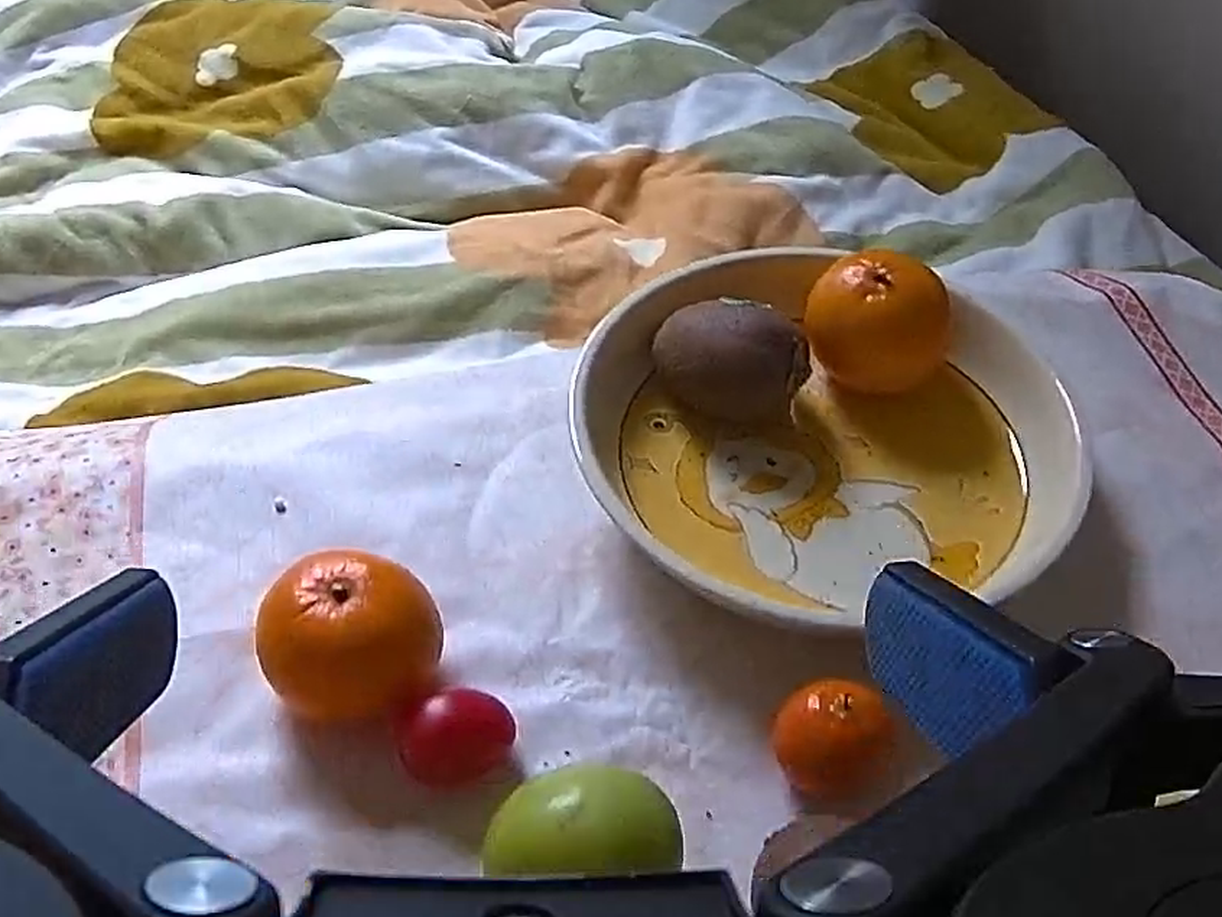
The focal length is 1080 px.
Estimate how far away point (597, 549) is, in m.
0.374
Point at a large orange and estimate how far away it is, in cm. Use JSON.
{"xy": [350, 634], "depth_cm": 30.4}
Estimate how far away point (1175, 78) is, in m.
0.949
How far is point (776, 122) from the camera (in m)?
0.882
